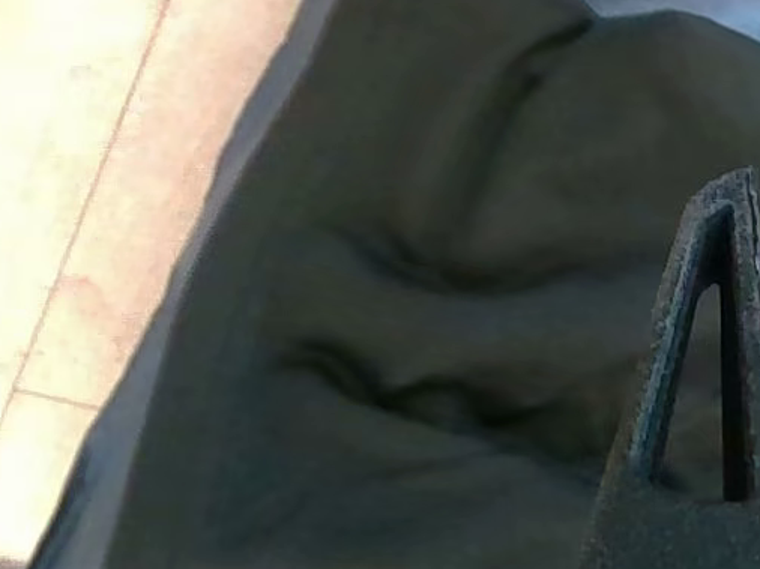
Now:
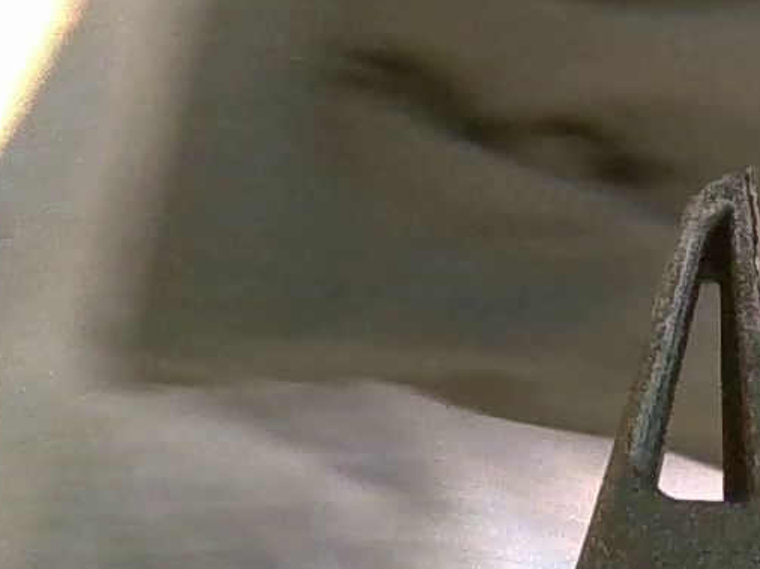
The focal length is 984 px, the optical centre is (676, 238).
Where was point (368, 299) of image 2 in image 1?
[291, 528]
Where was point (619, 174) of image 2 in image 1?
[489, 419]
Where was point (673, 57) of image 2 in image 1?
[519, 329]
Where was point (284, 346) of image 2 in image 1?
[232, 567]
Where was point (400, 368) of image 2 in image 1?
out of view
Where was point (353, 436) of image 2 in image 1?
out of view
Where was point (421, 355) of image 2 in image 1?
out of view
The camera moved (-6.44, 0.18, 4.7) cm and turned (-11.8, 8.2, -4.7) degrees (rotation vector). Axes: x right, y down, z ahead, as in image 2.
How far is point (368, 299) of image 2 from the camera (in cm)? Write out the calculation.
Match in image 1: (291, 528)
Lens distortion: small
With the camera's turn undone = (291, 528) rotated by (11.8, -8.2, 4.7) degrees = (120, 291)
Parallax in x = 120 - 368 = -248 px
Pixels from centre = 120 - 676 = -556 px
Depth = (focal length * move right - pixels from centre * move ahead) / parallax = (984 * (-6.44) - (-556) * 4.7) / (-248) = (-6336.96 - (-2613.2)) / (-248) = -3723.76 / (-248) = 15.0 cm
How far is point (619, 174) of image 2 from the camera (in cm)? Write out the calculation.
Match in image 1: (489, 419)
Lens distortion: small
With the camera's turn undone = (489, 419) rotated by (11.8, -8.2, 4.7) degrees = (335, 195)
Parallax in x = 335 - 619 = -284 px
Pixels from centre = 335 - 676 = -341 px
Depth = (focal length * move right - pixels from centre * move ahead) / parallax = (984 * (-6.44) - (-341) * 4.7) / (-284) = (-6336.96 - (-1602.7)) / (-284) = -4734.26 / (-284) = 16.7 cm
